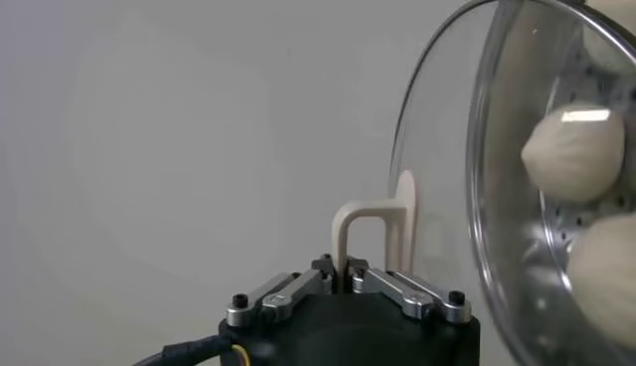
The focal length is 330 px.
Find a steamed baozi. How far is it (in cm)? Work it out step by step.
Pixel: (574, 145)
Edge pixels: (570, 200), (575, 104)
Apparent size = sqrt((575 - 570)^2 + (200 - 104)^2) = 96 px
Physical size: about 7.3 cm
Distance from the camera = focal length * physical size / apparent size = 330 * 7.3 / 96 = 25.1 cm
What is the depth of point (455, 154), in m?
0.538
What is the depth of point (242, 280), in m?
0.598
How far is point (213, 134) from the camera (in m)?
0.574
